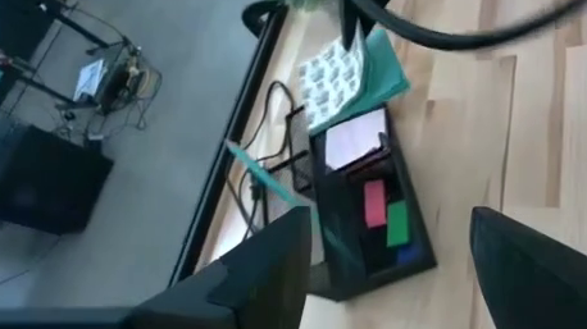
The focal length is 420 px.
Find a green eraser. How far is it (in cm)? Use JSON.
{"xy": [395, 222], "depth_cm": 37.6}
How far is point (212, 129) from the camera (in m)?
2.147
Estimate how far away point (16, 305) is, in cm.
242.4
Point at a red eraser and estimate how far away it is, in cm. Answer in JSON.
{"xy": [373, 200], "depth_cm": 39.8}
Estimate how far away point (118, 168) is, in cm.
248.0
